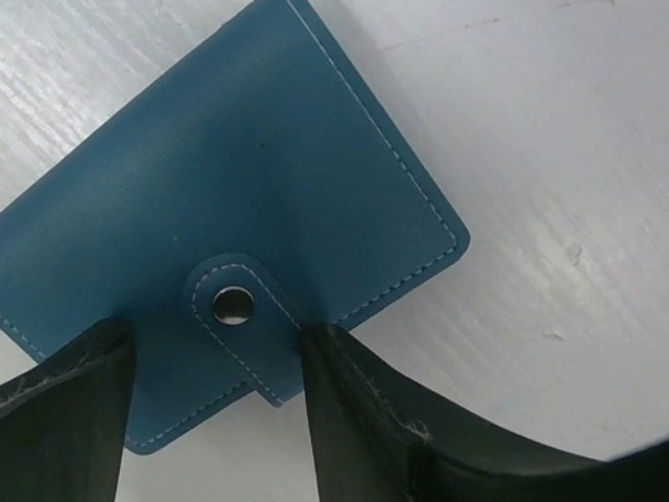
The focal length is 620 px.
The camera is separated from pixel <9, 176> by 15 cm.
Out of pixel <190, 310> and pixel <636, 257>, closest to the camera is pixel <190, 310>.
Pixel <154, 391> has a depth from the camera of 15 cm.
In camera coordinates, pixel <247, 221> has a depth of 14 cm.
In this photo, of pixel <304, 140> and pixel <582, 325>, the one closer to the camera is pixel <304, 140>.
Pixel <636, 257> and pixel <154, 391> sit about 13 cm from each other.
